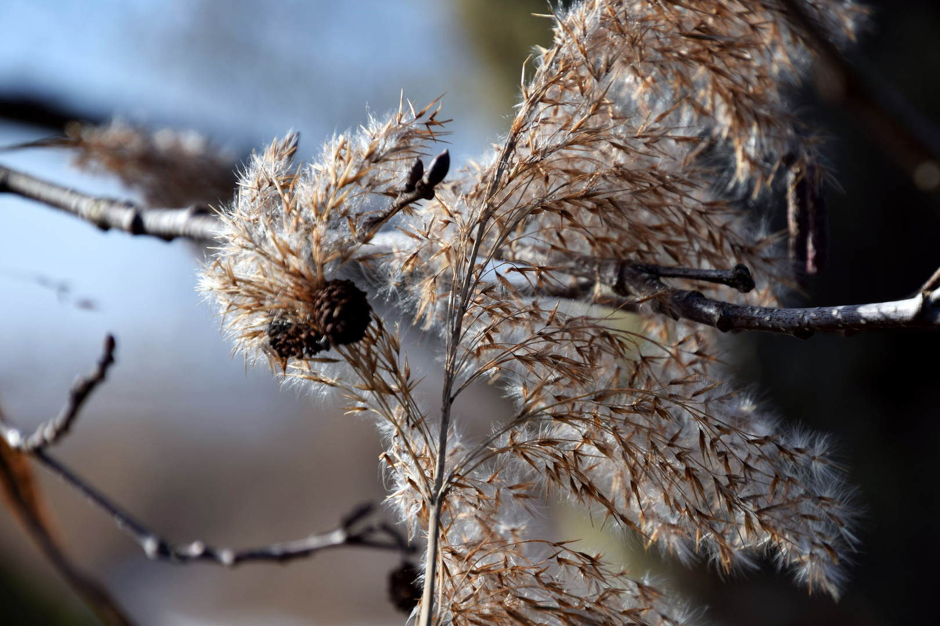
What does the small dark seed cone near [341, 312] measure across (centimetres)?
That'd be about 1.4 cm.
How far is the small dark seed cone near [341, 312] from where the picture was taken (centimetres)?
That's 15.8 cm.
